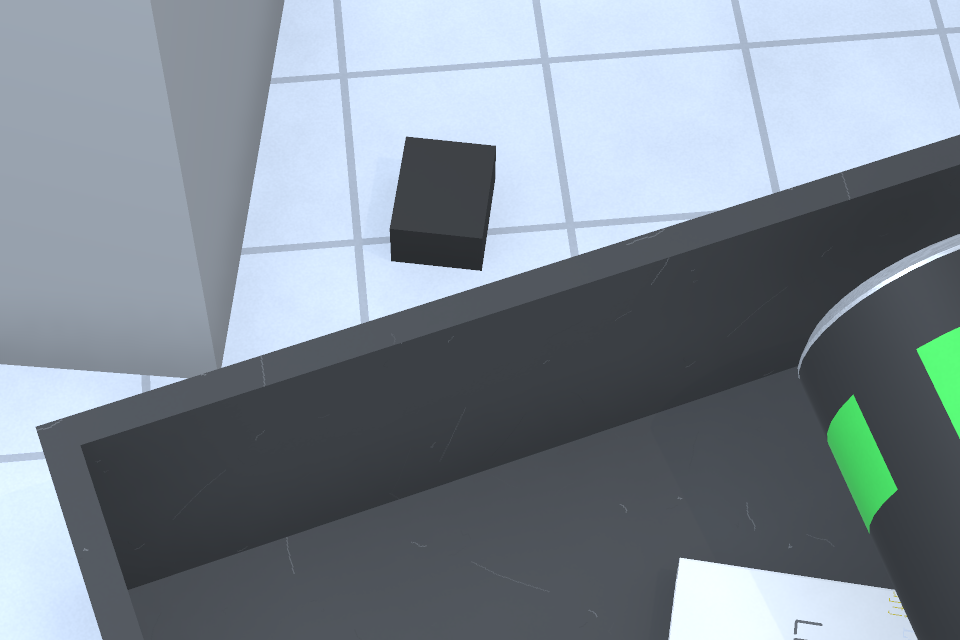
**Is the surface at (642, 394) out past 20 cm from the camera?**
Yes

**the surface at (39, 59) vs the surface at (274, 339), which is further away**
The surface at (274, 339)

**Where along the depth axis is the block near (443, 203), counting from the camera?**
57.0 cm

**the camera and the surface at (658, 462) more than 40 cm apart?**
Yes

**how far apart the block near (443, 203) and the surface at (165, 347)**
8.3 cm

**Give an estimate of the distance between the surface at (274, 339) and the surface at (879, 154).**
17.5 cm

**Depth to the surface at (165, 347), please.**
54.6 cm

**Where along the depth axis is the surface at (735, 545), counting from the camera?**
53.0 cm

